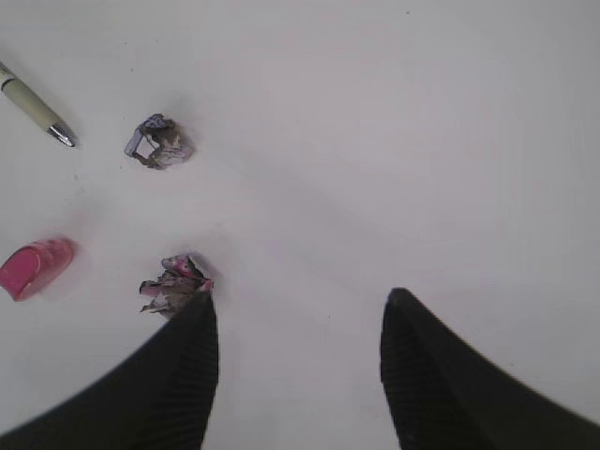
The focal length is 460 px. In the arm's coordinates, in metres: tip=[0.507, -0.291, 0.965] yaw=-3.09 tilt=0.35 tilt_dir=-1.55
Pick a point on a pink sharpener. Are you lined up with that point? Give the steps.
Pink sharpener: pixel (40, 262)
Where the gripper would land: (289, 224)
Error right in the image ≈ -0.141 m
Error up in the image ≈ -0.016 m
Image right, in the arm's axes = (cos(yaw), sin(yaw)) = (cos(-3.09), sin(-3.09)) = (-0.999, -0.052)
Image up, in the arm's axes = (-sin(yaw), cos(yaw)) = (0.052, -0.999)
Move = error right × image right + error up × image up = -0.141 × (-0.999, -0.052) + (-0.016) × (0.052, -0.999) = (0.140, 0.023) m
Target = tip + move = (0.507, -0.291) + (0.140, 0.023) = (0.647, -0.268) m
Distance to move = √(0.140² + 0.023²) = 0.142 m
Lined up (within 0.02 m)? 0.142 ≥ 0.02, so no
